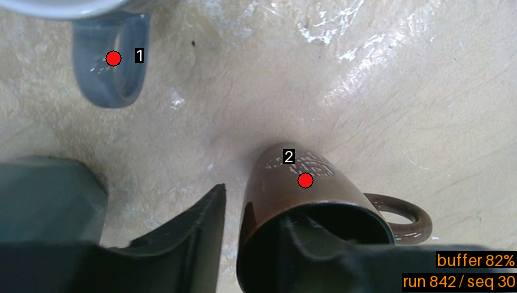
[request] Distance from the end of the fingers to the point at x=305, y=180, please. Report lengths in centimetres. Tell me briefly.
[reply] Distance is 4.5cm.
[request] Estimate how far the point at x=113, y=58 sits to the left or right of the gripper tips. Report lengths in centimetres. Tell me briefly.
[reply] Estimate: 4.1cm to the left.
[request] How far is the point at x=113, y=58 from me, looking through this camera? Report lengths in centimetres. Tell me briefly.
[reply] Around 8.5cm.
